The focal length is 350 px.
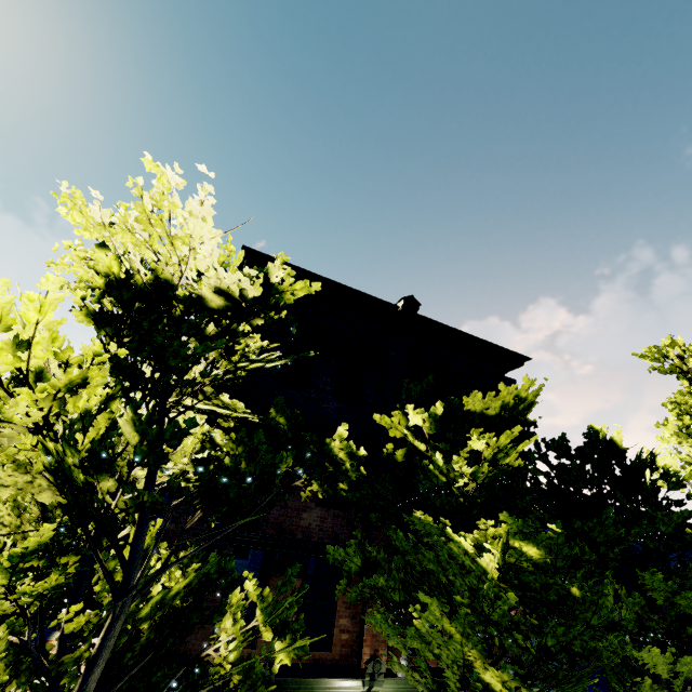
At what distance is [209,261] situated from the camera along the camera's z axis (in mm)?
4016

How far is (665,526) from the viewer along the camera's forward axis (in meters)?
8.06

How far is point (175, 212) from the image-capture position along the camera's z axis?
12.4 feet

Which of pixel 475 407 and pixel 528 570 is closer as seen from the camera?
pixel 528 570

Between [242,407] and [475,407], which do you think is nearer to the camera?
[475,407]

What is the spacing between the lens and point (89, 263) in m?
4.65

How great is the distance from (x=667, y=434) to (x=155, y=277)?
72.2 feet

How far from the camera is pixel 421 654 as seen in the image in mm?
5668

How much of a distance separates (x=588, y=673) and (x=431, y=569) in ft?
8.33

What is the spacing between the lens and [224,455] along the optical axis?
532 cm

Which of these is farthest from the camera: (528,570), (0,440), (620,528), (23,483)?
(620,528)

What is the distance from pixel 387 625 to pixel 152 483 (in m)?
4.67

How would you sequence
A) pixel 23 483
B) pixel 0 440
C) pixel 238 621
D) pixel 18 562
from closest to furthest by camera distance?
pixel 0 440, pixel 18 562, pixel 23 483, pixel 238 621

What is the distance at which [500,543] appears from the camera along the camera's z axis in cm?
514

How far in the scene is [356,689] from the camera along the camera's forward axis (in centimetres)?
788

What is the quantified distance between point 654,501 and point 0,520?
12.5m

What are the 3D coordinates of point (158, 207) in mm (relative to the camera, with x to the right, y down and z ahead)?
(-2061, -1526, 3801)

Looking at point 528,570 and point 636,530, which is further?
point 636,530

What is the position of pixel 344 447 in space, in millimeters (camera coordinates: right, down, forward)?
(-28, 1760, 6023)

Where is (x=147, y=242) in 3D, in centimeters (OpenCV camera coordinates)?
(-237, -123, 414)

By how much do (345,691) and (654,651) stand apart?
21.2 feet

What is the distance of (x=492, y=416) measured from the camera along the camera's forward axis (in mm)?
7582

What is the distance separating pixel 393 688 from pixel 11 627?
7.93 m
